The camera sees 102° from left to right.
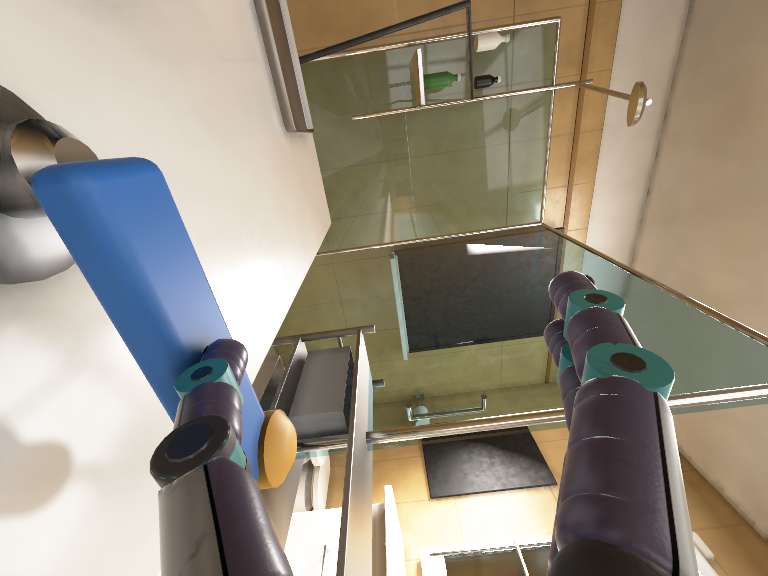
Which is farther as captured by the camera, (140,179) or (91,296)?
(91,296)

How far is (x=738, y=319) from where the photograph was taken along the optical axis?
1578mm

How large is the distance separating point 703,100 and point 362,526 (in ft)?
7.912

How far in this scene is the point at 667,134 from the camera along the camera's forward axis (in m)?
1.825

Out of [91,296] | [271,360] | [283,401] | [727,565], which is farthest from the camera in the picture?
[727,565]

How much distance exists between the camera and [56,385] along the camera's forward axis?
0.130 meters

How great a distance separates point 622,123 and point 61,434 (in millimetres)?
2516

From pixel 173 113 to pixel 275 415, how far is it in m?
0.230

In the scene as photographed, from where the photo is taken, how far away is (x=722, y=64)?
1496mm

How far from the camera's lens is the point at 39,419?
0.403 ft

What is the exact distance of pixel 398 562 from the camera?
4.518 feet

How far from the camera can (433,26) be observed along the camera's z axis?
1.621 meters

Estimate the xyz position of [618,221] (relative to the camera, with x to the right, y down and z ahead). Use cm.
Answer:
(157.0, -44.5, 209.6)

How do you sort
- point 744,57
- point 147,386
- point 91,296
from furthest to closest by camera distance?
point 744,57
point 147,386
point 91,296

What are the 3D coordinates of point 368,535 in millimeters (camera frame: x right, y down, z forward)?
(-30, 473, 598)

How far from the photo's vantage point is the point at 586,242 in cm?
215.5

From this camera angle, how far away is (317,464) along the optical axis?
6.358 ft

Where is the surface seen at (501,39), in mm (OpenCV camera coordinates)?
(561, -1187, 1495)

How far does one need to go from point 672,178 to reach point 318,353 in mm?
2247

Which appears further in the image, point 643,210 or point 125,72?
point 643,210

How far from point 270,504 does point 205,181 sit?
61.5 cm

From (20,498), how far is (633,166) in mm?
2623
